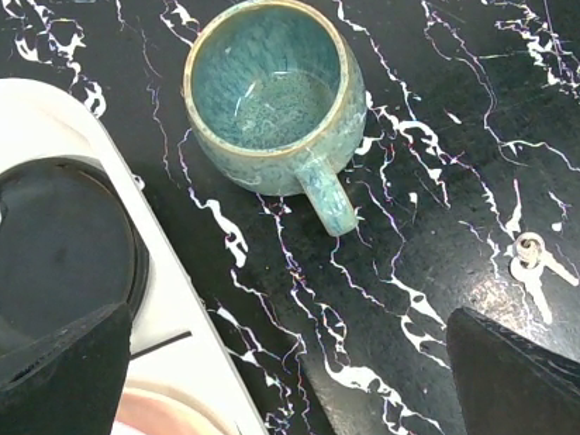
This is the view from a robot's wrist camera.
I want to know how far the point at (383, 55) is from the camera. Report lengths in centimetres. No need to be exact. Write numbers in words.
Thirty-eight centimetres

distance camera the point at (459, 51)
Report lengths in centimetres. No need to be exact. Write numbers in words.
Thirty-seven centimetres

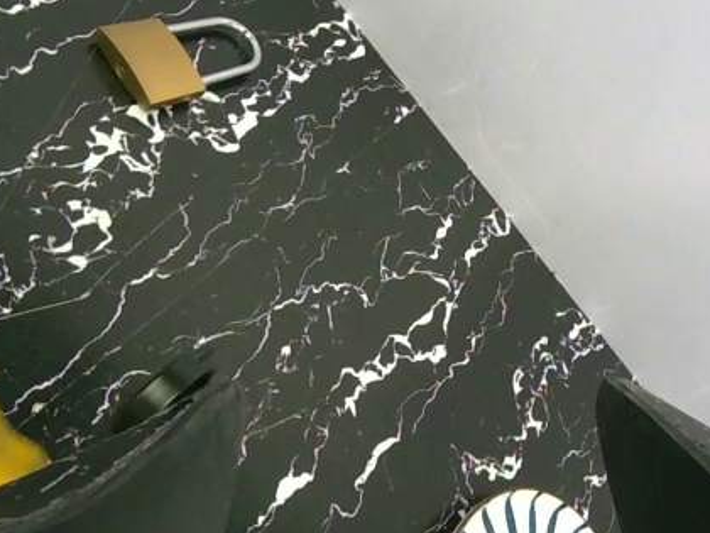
I want to know how far the point at (183, 205) is from the camera. Report lengths in centimetres. No need to be exact. Write numbers in words.
Forty-three centimetres

distance camera the point at (545, 192)
Report lengths in centimetres. No need to be exact. Write numbers in words.
Fifty-nine centimetres

